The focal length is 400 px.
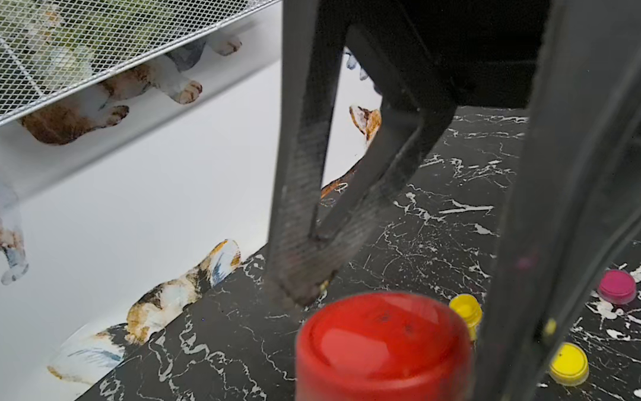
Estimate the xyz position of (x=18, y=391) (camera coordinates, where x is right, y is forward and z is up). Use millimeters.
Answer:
(-393, 620, -239)

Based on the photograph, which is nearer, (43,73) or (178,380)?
(43,73)

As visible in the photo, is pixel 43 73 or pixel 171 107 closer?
pixel 43 73

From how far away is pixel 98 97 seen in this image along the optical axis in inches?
24.25

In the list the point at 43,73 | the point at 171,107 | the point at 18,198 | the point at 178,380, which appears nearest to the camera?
the point at 43,73

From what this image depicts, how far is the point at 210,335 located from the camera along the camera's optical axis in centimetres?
58.8

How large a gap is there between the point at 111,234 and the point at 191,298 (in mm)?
154

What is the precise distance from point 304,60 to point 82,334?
0.686 meters

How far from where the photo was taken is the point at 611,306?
0.344 meters

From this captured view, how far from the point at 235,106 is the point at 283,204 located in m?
0.653

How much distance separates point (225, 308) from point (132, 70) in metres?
0.351

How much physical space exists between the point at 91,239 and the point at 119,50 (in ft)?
0.890

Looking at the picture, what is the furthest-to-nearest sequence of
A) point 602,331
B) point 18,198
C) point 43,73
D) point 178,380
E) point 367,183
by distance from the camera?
1. point 18,198
2. point 178,380
3. point 43,73
4. point 602,331
5. point 367,183

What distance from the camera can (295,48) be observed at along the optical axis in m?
0.088

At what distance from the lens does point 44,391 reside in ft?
2.079

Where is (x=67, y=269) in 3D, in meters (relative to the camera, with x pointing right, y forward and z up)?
(-0.342, 0.629, -0.088)

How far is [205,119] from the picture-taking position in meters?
0.689

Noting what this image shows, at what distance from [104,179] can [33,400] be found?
296mm

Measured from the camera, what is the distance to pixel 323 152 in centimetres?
9.0

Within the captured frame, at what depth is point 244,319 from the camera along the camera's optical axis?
22.88 inches

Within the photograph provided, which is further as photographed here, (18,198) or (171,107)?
(171,107)

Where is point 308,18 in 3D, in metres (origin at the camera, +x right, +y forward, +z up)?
(-0.002, 0.086, 0.037)

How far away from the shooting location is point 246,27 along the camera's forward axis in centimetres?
70.1
